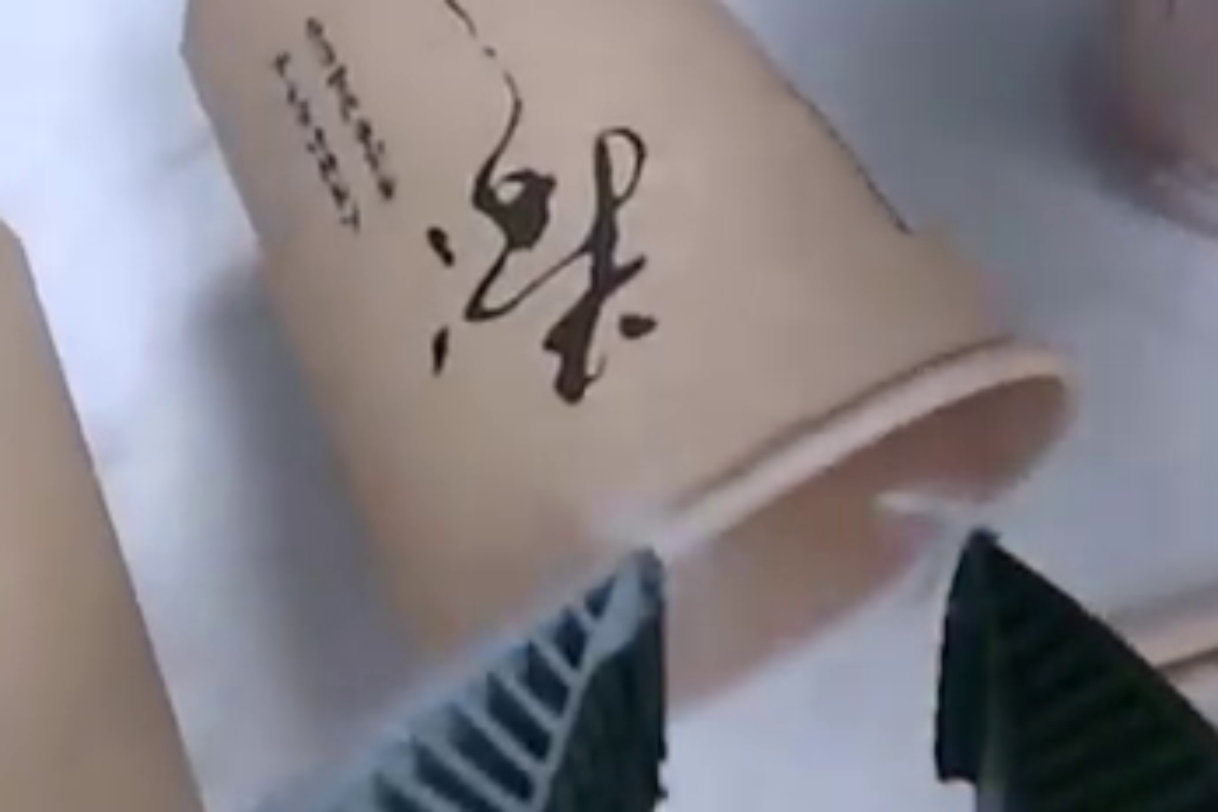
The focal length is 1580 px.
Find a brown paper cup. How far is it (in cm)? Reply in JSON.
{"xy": [600, 295], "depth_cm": 13.4}
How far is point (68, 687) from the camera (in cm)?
15.4
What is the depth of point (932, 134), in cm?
20.6
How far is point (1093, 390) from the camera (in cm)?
19.7
